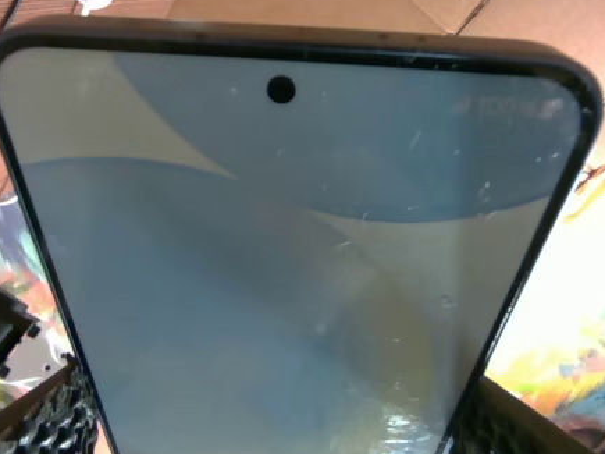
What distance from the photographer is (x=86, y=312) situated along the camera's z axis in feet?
0.25

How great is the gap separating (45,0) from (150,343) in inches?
18.80

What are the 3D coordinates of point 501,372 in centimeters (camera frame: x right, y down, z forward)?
(52.6, 38.5, 120.7)

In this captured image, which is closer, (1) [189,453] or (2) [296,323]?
(2) [296,323]

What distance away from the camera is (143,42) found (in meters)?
0.05

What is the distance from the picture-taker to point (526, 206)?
0.06 metres

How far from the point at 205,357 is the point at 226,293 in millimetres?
17

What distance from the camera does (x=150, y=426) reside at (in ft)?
0.31

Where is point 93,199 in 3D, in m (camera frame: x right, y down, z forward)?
(-0.031, -0.004, 0.065)

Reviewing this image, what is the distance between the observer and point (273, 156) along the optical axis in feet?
0.20

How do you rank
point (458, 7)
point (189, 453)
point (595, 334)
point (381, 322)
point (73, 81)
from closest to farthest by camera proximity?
point (73, 81) → point (381, 322) → point (189, 453) → point (458, 7) → point (595, 334)

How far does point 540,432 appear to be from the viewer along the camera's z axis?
0.228 feet

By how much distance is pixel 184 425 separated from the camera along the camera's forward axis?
9.4cm

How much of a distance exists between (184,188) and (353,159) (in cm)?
2.4

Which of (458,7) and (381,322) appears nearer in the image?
(381,322)

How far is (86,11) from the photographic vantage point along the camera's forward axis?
1.670ft

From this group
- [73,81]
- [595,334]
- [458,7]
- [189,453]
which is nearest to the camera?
[73,81]

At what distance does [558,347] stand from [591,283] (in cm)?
20.0

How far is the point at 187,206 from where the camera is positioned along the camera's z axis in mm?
65

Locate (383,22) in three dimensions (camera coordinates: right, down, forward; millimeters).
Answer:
(145, -368, 823)

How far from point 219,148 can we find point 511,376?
134.3cm

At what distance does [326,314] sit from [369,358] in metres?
0.01
